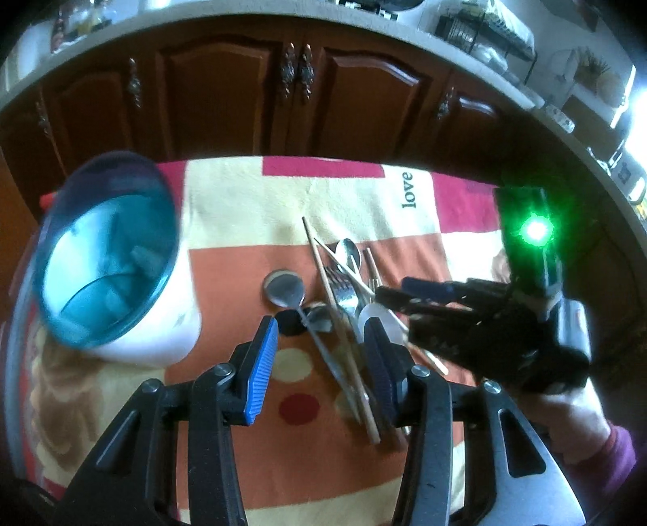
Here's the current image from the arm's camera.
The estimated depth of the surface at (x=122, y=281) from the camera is 14 cm.
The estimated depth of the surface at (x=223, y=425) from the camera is 6 cm.
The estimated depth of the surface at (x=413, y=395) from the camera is 7 cm.
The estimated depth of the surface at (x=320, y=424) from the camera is 18 cm.
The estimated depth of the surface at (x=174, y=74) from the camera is 39 cm.
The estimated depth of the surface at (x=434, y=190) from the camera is 33 cm.
